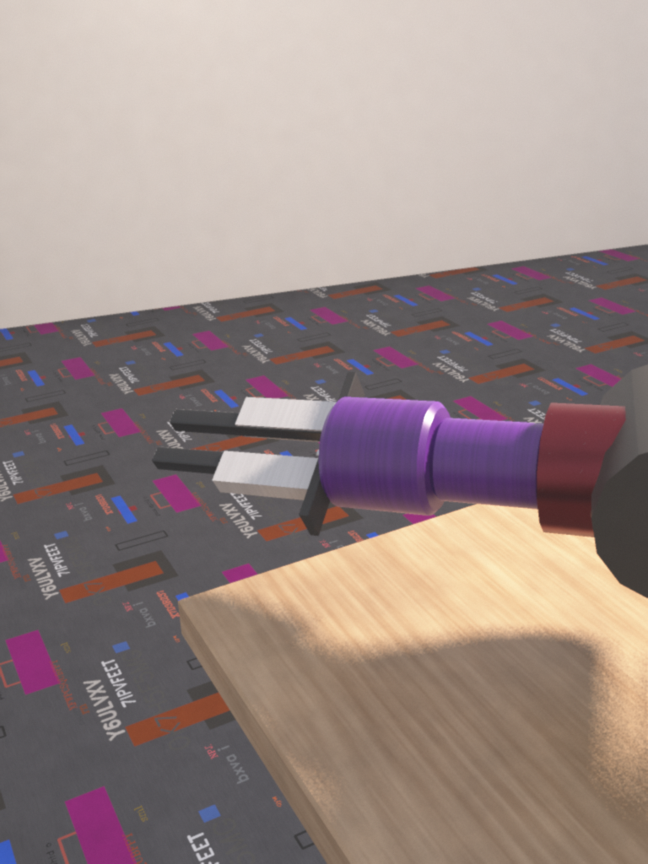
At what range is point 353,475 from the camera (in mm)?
548

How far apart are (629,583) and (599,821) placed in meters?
0.114

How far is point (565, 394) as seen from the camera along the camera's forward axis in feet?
8.068

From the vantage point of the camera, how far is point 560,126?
3300mm

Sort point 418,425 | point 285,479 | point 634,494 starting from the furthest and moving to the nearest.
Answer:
point 285,479 → point 418,425 → point 634,494

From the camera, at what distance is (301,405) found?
1.992ft

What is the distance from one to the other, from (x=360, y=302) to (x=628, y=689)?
2655mm

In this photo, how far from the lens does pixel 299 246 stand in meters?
3.191

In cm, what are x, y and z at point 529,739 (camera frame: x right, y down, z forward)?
(10.6, 15.8, 49.8)

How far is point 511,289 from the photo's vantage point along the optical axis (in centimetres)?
319.4

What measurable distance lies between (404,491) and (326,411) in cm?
8.6

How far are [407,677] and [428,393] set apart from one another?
1971 mm

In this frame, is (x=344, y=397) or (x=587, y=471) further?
(x=344, y=397)

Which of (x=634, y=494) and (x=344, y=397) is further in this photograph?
(x=344, y=397)

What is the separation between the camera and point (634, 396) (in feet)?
1.672

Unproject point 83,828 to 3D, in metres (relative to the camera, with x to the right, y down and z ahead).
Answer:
(-0.321, 0.528, 1.290)

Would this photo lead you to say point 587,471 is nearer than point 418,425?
Yes

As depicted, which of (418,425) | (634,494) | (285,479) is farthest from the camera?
(285,479)

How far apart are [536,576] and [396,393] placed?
6.162 ft

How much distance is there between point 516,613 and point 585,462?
0.137 m

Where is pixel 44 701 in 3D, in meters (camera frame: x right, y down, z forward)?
(-0.436, 0.420, 1.509)

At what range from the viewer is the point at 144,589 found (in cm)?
176.5

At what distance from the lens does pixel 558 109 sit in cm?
327.0
